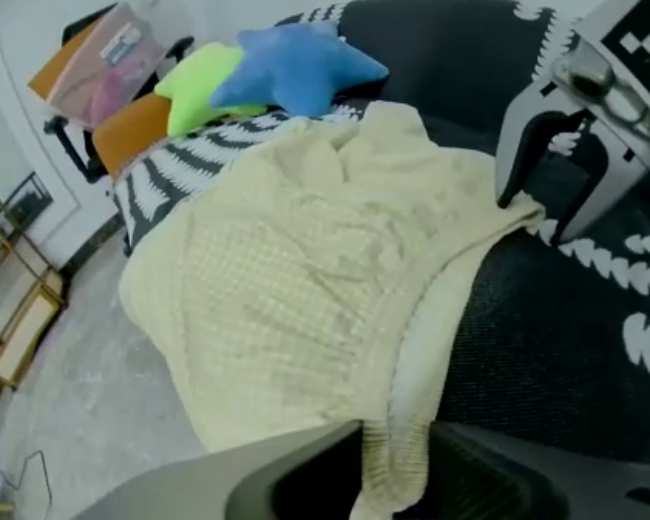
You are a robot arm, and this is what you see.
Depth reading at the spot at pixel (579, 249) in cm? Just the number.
12.7
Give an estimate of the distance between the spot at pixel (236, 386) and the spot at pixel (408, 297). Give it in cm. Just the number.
10.3
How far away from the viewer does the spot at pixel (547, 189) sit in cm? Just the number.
20.3
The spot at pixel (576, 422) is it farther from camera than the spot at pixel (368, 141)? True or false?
False
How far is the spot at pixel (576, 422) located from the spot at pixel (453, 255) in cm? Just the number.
12.2
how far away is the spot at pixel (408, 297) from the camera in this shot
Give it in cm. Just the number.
11.9
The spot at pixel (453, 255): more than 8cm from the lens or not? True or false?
True
